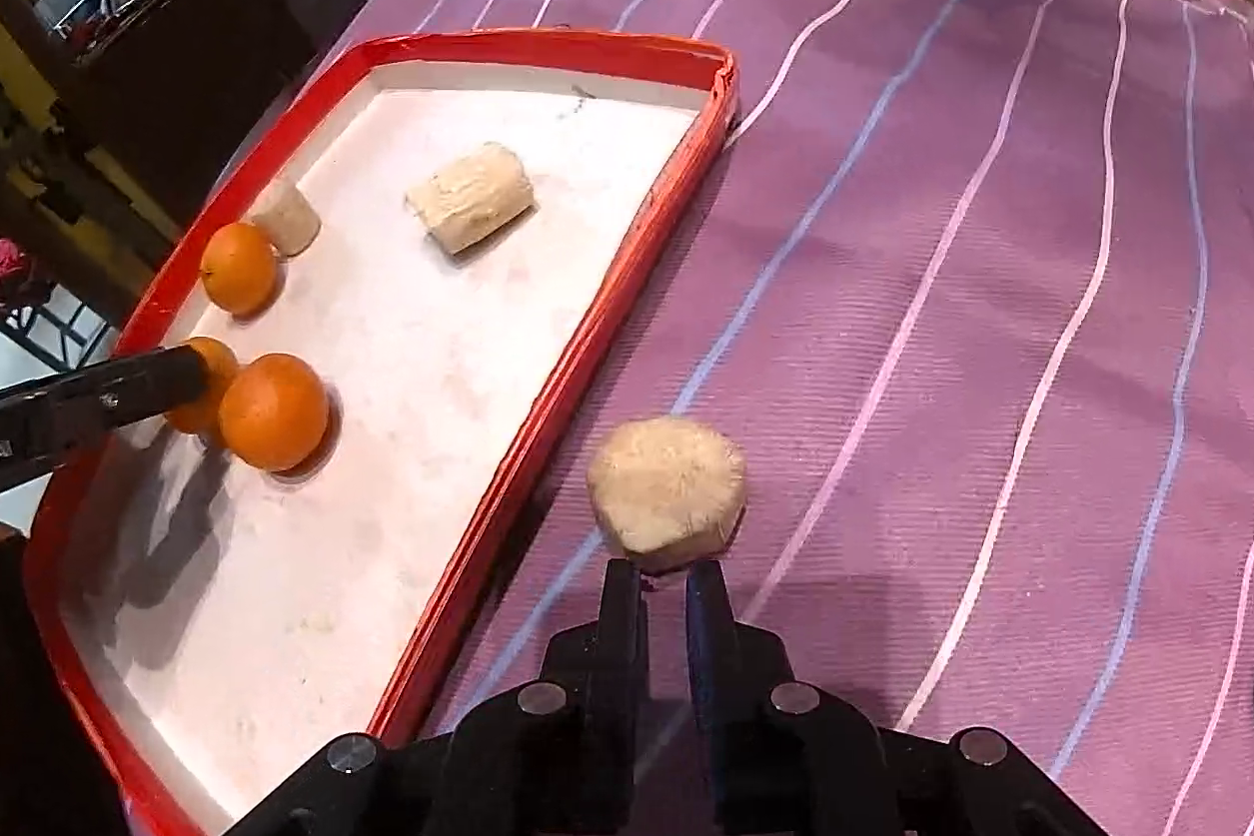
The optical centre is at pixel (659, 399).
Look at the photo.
What would the coordinates of the beige chunk be in the camera's reference frame (x right, y down, z forward), in millimeters?
(3, 15, 123)
